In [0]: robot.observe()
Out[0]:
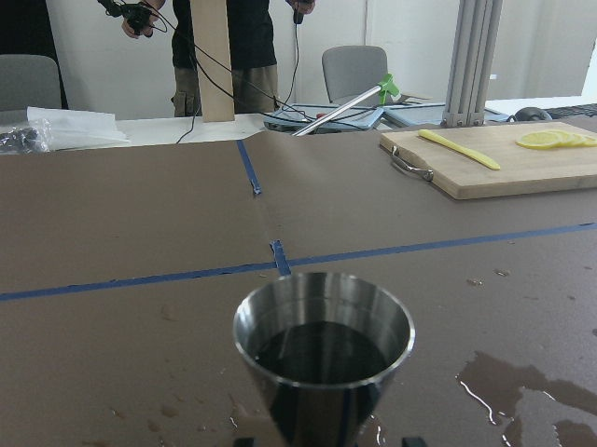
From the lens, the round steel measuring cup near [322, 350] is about 6.6in away.
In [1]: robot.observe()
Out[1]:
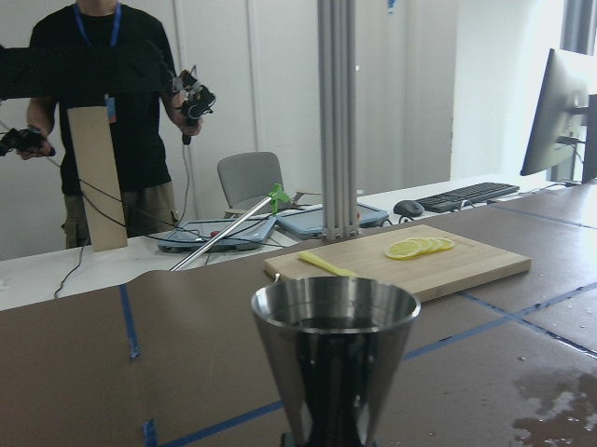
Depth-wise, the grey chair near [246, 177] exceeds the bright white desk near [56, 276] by 52.2in.
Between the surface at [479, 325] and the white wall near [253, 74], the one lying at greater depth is the white wall near [253, 74].
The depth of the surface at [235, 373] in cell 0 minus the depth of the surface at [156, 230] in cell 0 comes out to -6.6in.
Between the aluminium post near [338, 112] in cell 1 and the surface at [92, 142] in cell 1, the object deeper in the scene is the surface at [92, 142] in cell 1.
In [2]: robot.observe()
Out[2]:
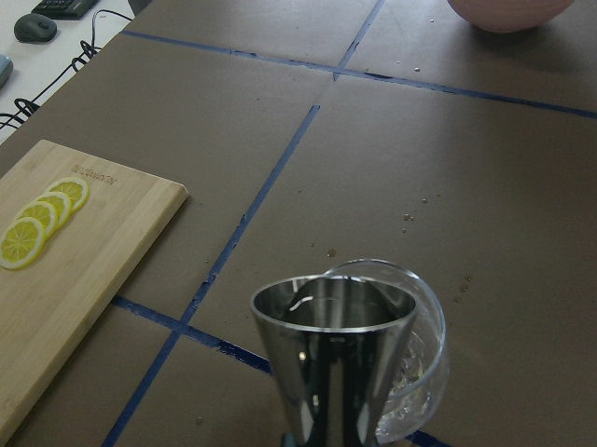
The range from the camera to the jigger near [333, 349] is 6.1in.
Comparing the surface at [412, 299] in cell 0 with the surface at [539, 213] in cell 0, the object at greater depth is the surface at [539, 213] in cell 0.
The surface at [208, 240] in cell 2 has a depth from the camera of 18.2in.
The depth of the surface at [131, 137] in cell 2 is 22.6in.
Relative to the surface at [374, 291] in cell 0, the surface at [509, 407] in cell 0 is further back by 2.8in.
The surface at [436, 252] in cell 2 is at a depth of 16.3in.
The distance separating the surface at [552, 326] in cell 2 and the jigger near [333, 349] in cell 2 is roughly 11.4in.
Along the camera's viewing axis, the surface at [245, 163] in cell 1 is 93.4in out.
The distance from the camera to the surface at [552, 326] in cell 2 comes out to 14.2in.
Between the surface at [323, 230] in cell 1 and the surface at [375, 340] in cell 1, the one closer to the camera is the surface at [375, 340] in cell 1.
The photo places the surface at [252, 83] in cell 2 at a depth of 23.6in.
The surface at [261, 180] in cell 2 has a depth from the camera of 19.6in.
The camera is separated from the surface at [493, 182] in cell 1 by 66.4in.
